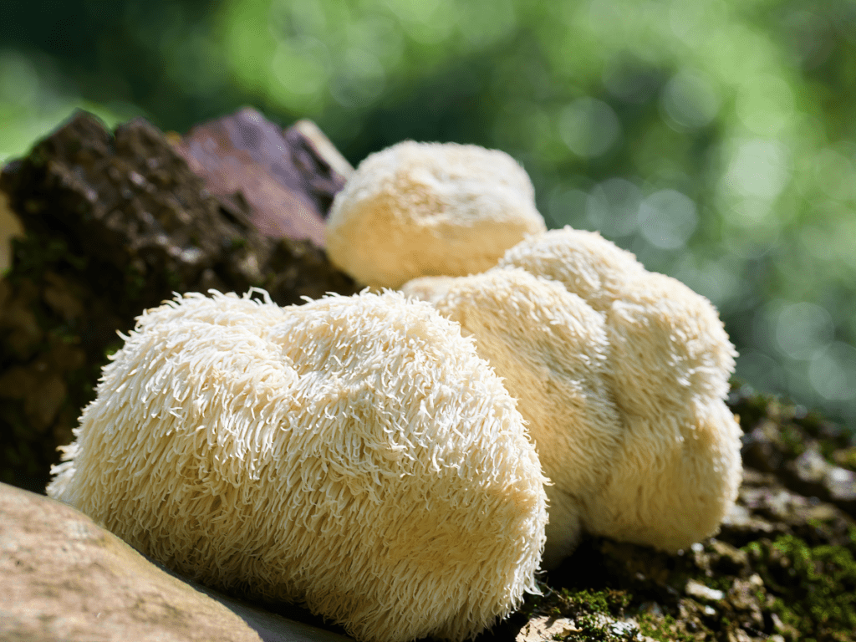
**Question:** Tell me how far into the scene the lion's mane mushroom at x=608, y=384 sits, measured from the camera. Answer in centimetres. Answer in JSON.
**Answer:** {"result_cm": 23.8}

**Question:** How far are the lion's mane mushroom at x=608, y=384 and the white lion's mane mushroom at x=651, y=392 from each other (centimetres)? Answer in JSON.
**Answer:** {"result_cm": 1.4}

